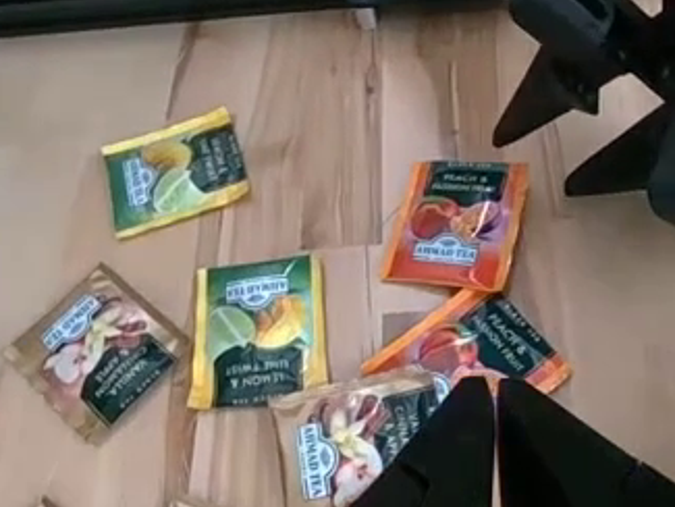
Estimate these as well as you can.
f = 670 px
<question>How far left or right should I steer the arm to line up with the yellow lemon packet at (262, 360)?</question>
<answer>That's 3.8 inches left.</answer>
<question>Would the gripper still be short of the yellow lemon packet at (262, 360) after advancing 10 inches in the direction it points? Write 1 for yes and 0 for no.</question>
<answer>0</answer>
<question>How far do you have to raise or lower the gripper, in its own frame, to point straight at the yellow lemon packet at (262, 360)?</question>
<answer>It's 3.6 inches down in the gripper's frame.</answer>
